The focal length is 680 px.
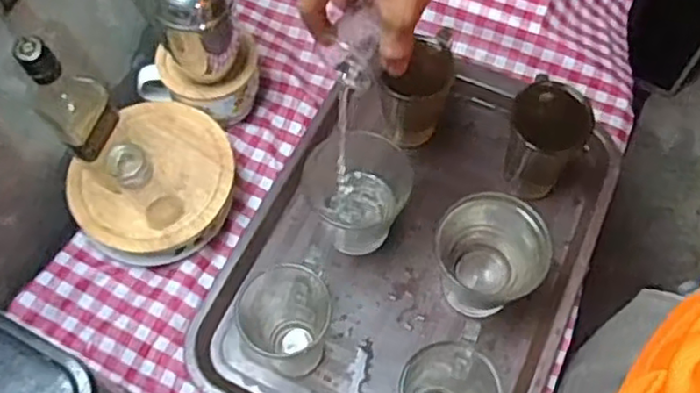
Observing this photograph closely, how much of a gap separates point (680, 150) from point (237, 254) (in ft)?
3.73

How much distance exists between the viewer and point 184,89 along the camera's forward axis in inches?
25.64

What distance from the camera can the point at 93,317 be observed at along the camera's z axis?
623 millimetres

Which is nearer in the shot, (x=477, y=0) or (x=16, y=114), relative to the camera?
(x=16, y=114)

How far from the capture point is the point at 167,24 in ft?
1.85

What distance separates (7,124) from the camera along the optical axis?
0.57m

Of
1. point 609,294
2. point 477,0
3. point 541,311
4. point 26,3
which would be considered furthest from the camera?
point 609,294

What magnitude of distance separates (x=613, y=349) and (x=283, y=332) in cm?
27.5

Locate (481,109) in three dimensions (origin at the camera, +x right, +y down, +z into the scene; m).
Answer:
(0.140, -0.093, 0.726)

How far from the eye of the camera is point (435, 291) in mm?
644

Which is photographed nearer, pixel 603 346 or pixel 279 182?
pixel 603 346

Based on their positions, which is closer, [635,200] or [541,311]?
[541,311]

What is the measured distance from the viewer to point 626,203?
140.1cm

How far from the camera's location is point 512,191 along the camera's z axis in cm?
68.6

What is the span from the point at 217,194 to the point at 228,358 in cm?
14.9

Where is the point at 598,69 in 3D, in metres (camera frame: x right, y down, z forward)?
(0.268, -0.136, 0.733)

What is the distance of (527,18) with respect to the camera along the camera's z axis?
727mm

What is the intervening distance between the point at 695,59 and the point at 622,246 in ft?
1.49

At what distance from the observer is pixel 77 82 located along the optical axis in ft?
1.71

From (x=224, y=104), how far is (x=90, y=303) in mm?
225

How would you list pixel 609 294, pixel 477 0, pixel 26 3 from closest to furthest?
pixel 26 3, pixel 477 0, pixel 609 294

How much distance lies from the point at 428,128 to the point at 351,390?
0.27m

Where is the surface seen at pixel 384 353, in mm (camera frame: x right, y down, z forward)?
(31, 140, 610)
